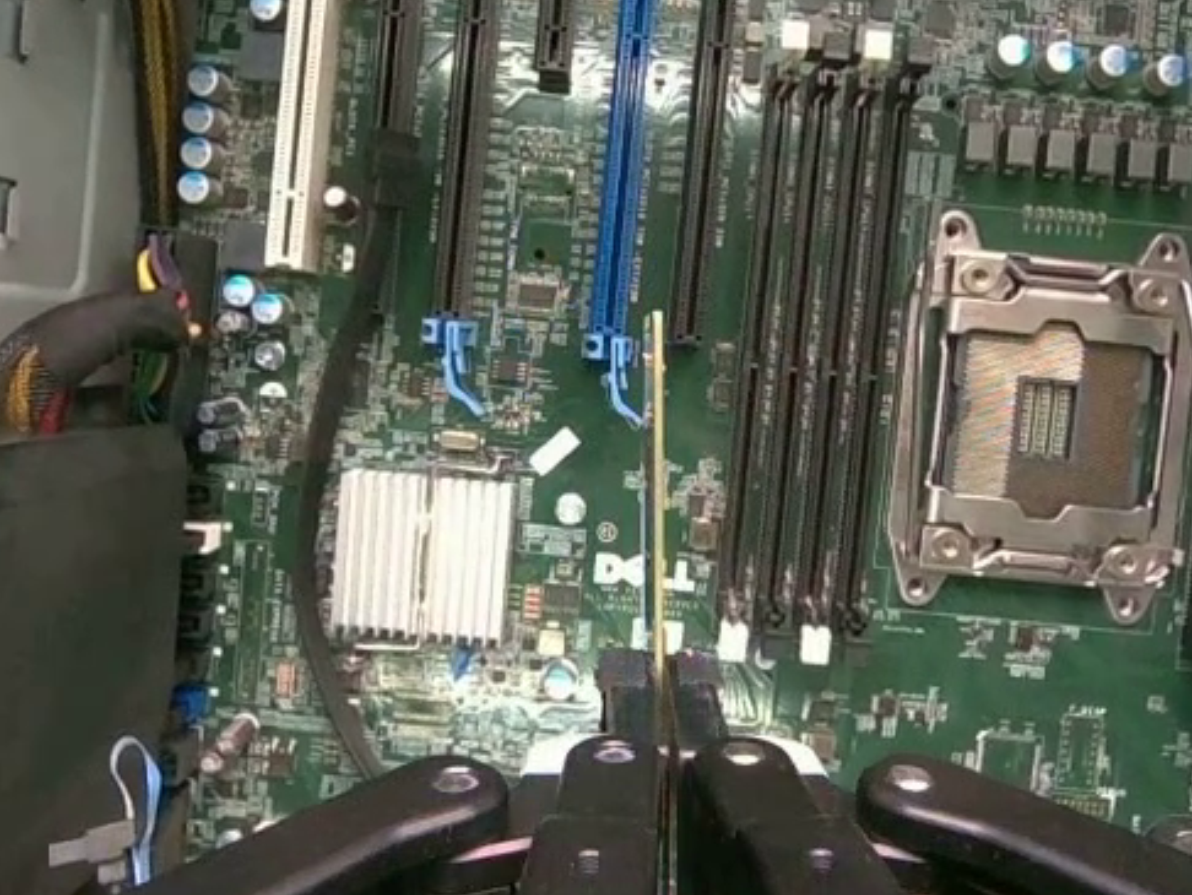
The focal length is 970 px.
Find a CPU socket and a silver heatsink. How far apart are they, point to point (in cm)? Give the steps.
CPU socket: at (1050, 410), depth ≈ 25.1 cm
Silver heatsink: at (418, 557), depth ≈ 24.8 cm
Gap across the image ≈ 16.8 cm
Depth gap = 25.1 − 24.8 = 0.3 cm
Total distance = √(gap across the image² + depth gap²) = √(16.8² + 0.3²) = 16.8 cm
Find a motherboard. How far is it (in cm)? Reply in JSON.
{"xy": [545, 278], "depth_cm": 25.3}
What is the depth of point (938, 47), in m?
0.251
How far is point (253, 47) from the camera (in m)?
0.247
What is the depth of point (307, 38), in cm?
23.8
